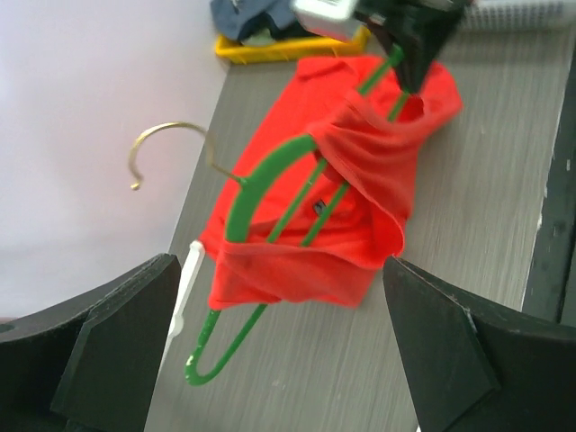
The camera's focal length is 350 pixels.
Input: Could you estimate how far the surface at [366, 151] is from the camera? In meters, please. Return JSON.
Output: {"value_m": 0.323}
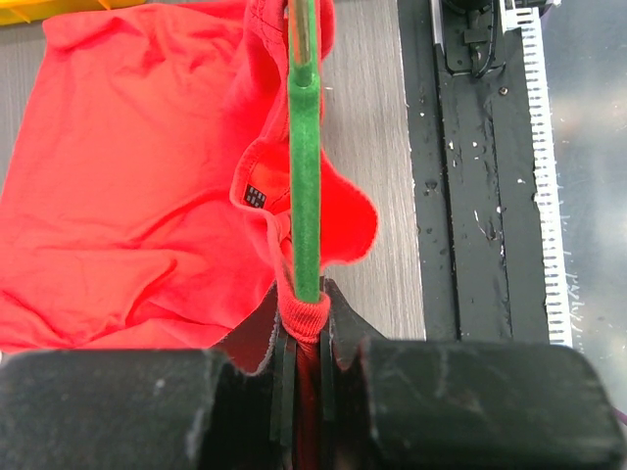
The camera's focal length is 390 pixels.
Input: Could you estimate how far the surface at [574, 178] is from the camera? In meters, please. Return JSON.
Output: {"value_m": 0.459}
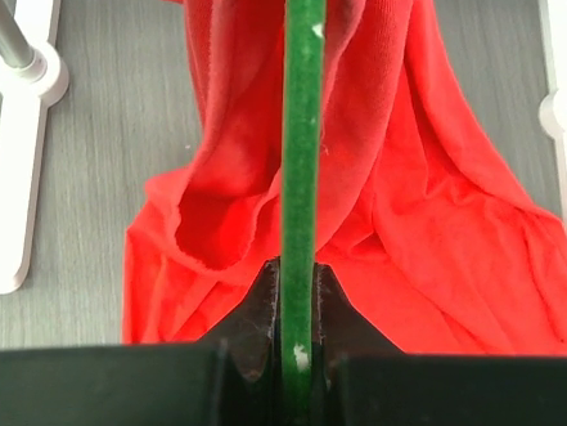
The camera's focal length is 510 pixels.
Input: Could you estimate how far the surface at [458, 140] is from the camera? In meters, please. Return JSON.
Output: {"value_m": 0.458}
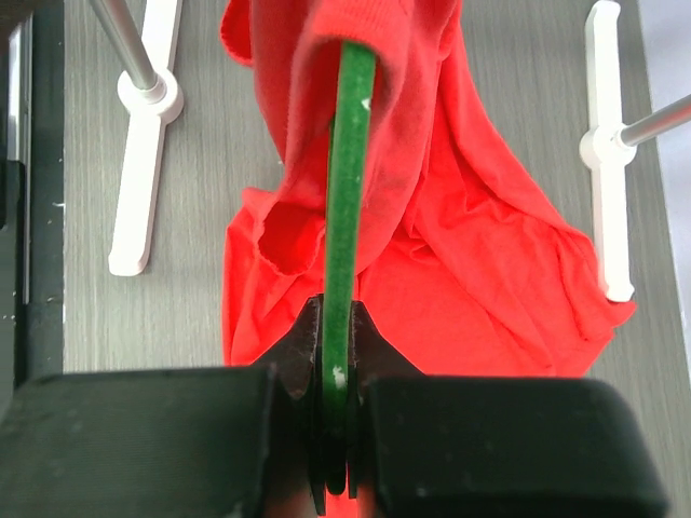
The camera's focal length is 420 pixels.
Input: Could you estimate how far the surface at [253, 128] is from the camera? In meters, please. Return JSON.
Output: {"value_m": 0.458}
